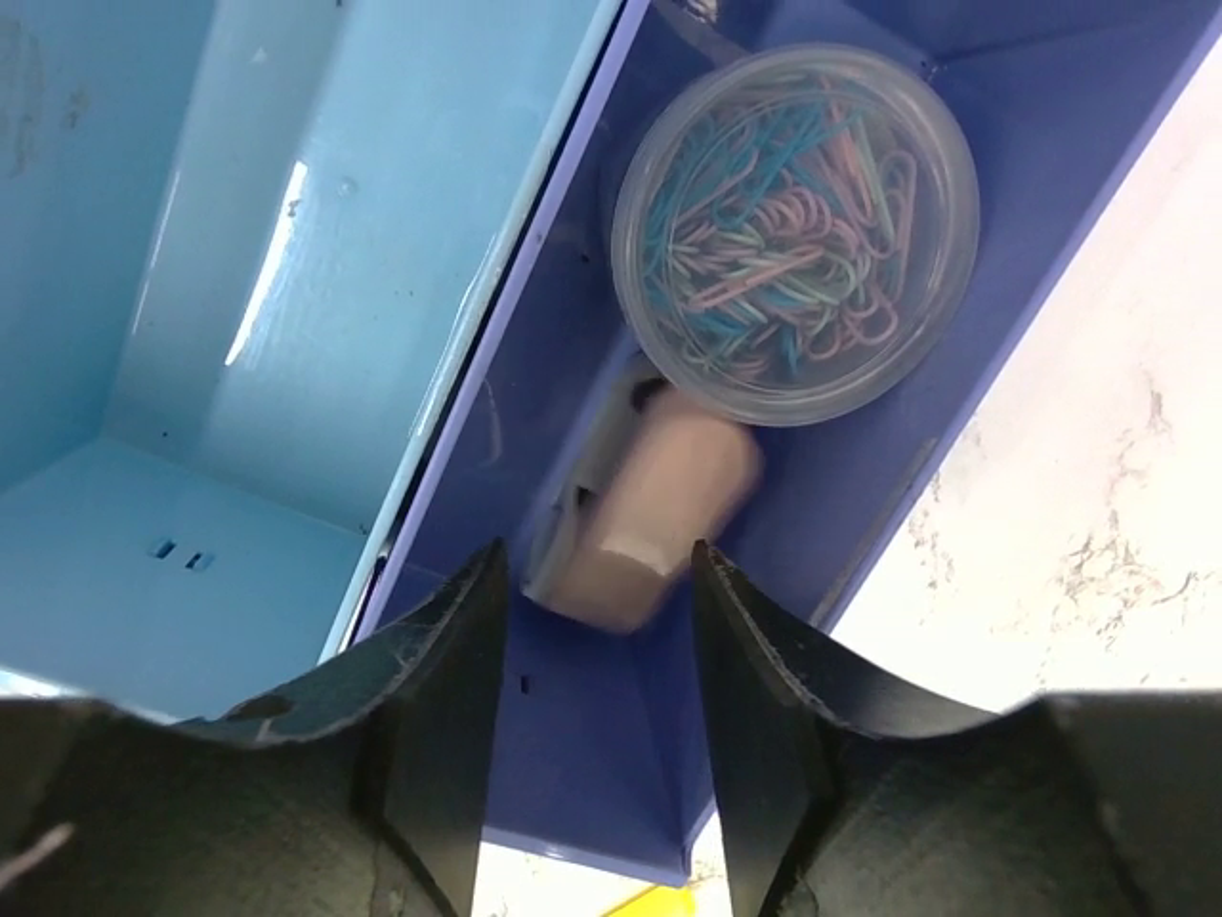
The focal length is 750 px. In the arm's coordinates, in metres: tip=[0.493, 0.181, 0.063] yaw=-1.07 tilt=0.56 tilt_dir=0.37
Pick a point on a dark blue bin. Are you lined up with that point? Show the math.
Dark blue bin: pixel (1043, 287)
Going straight down, the gripper lands at: (594, 545)
Error right in the image ≈ 0.065 m
Error up in the image ≈ 0.056 m
Image right, in the arm's axes = (cos(yaw), sin(yaw)) = (cos(-1.07), sin(-1.07)) = (0.480, -0.877)
Image up, in the arm's axes = (-sin(yaw), cos(yaw)) = (0.877, 0.480)
Move = error right * image right + error up * image up = 0.065 * (0.480, -0.877) + 0.056 * (0.877, 0.480) = (0.080, -0.030) m
Target = tip + move = (0.493, 0.181) + (0.080, -0.030) = (0.573, 0.151) m
Distance to move = sqrt(0.080^2 + (-0.030)^2) = 0.085 m
Lined up (within 0.02 m)? 0.085 >= 0.02, so no
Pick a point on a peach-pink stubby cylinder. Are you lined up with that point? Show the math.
Peach-pink stubby cylinder: pixel (661, 501)
Going straight down, the gripper lands at: (594, 545)
Error right in the image ≈ 0.012 m
Error up in the image ≈ 0.012 m
Image right, in the arm's axes = (cos(yaw), sin(yaw)) = (cos(-1.07), sin(-1.07)) = (0.480, -0.877)
Image up, in the arm's axes = (-sin(yaw), cos(yaw)) = (0.877, 0.480)
Move = error right * image right + error up * image up = 0.012 * (0.480, -0.877) + 0.012 * (0.877, 0.480) = (0.016, -0.005) m
Target = tip + move = (0.493, 0.181) + (0.016, -0.005) = (0.509, 0.176) m
Distance to move = sqrt(0.016^2 + (-0.005)^2) = 0.017 m
Lined up (within 0.02 m)? 0.017 < 0.02, so yes
